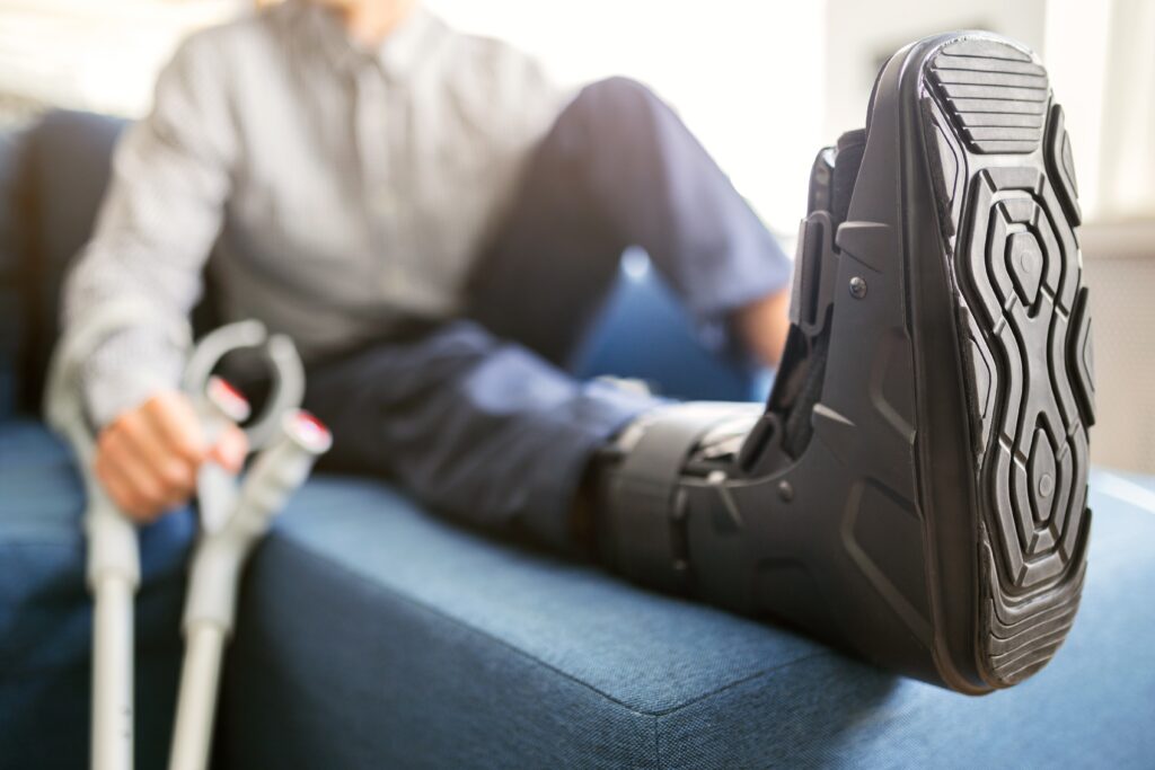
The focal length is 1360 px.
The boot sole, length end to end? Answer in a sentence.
That's around 304 millimeters.
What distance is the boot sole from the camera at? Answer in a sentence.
The depth is 651 millimeters.
